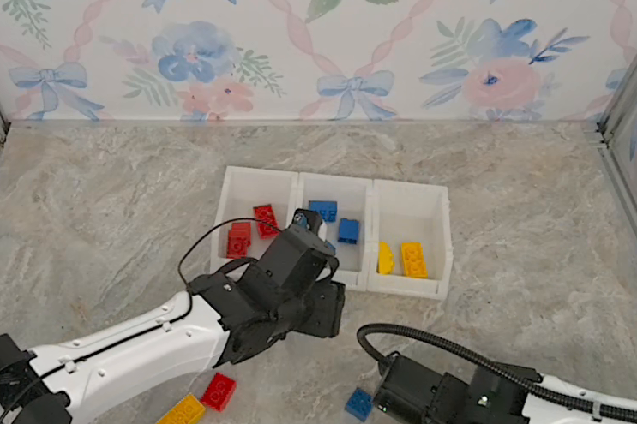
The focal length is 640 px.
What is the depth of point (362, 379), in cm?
91.7
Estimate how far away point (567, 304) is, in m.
0.992
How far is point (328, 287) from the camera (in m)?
0.759
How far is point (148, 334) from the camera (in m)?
0.539
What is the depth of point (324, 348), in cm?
94.9
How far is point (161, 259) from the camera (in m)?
1.046
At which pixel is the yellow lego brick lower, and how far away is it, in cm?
(186, 413), 86.7 cm
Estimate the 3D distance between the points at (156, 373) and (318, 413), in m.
0.412
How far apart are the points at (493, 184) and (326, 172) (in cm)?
29.9
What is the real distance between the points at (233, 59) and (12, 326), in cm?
58.0
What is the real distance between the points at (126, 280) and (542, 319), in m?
0.646
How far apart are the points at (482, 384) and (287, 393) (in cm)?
37.3
